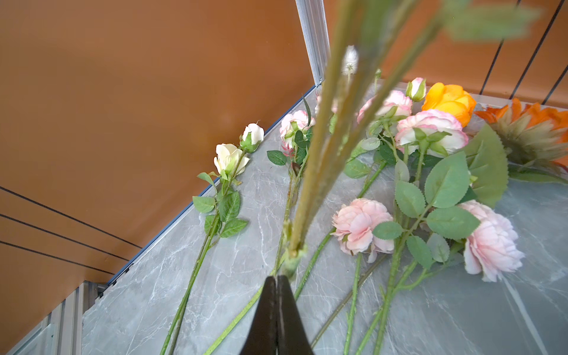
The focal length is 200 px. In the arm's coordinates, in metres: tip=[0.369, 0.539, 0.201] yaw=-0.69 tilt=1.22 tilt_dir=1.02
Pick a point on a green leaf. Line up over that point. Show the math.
Green leaf: pixel (452, 222)
Going straight down, the gripper lands at: (334, 327)
Gap right in the picture ≈ 0.134 m
Gap up in the picture ≈ 0.065 m
Picture right, in the arm's axes = (cos(yaw), sin(yaw)) = (cos(-0.69), sin(-0.69)) = (0.771, -0.637)
Picture up, in the arm's axes = (-sin(yaw), cos(yaw)) = (0.637, 0.771)
Move = gap right * picture right + gap up * picture up = 0.134 * (0.771, -0.637) + 0.065 * (0.637, 0.771) = (0.145, -0.035) m
New position = tip + move = (0.369, 0.539) + (0.145, -0.035) = (0.514, 0.504) m
Length of the move = sqrt(0.145^2 + (-0.035)^2) = 0.149 m
Lined up already (within 0.02 m)? 0.149 >= 0.02, so no
